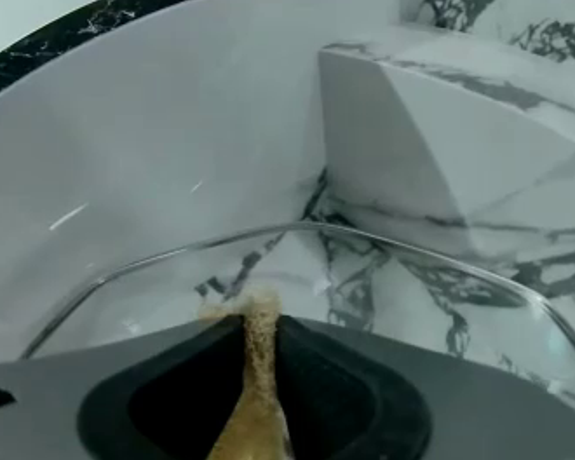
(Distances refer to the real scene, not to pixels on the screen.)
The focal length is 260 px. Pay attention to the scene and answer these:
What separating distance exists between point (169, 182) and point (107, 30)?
0.46m

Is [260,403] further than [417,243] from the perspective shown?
No

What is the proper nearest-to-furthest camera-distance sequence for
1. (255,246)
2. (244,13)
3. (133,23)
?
(133,23), (244,13), (255,246)

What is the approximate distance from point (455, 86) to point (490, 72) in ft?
0.09

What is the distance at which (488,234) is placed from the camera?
0.358ft

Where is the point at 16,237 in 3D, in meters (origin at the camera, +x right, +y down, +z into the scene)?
(-0.125, 0.009, 0.088)

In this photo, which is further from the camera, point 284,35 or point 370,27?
point 370,27

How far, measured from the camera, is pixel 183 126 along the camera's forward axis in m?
0.11

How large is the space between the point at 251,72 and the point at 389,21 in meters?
0.11

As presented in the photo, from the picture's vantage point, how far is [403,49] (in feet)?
0.36

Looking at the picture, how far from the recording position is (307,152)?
17.3 centimetres

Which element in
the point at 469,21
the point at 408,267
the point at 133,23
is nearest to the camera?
the point at 133,23

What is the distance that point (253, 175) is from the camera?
0.16 metres

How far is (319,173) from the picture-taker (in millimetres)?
196

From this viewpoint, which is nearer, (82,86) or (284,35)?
(82,86)

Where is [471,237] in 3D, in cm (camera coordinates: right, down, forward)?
(9.0, 0.6, 11.9)

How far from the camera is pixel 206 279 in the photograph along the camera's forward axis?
19.1 centimetres

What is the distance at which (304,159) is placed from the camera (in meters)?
0.17

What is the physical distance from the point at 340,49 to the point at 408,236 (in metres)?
0.12

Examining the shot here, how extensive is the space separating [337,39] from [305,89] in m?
0.04

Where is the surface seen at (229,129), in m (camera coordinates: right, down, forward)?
(-0.029, -0.051, 0.125)

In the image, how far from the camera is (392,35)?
12.4 centimetres

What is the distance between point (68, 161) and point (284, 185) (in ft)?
0.43
